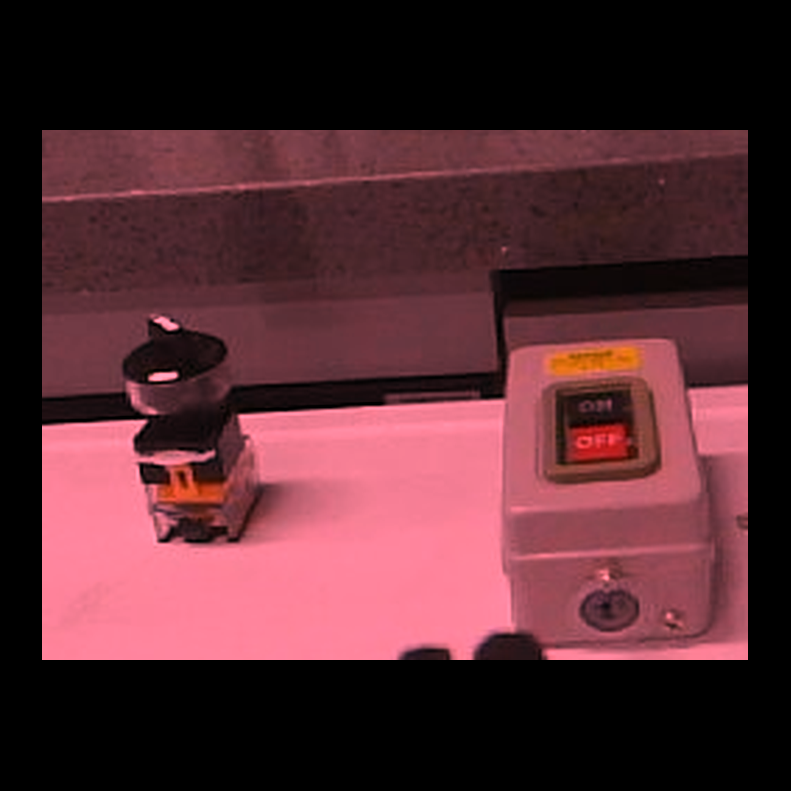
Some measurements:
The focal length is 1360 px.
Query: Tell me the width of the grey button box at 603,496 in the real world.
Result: 2.2 inches.
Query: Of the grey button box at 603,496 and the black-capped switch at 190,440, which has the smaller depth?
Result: The grey button box.
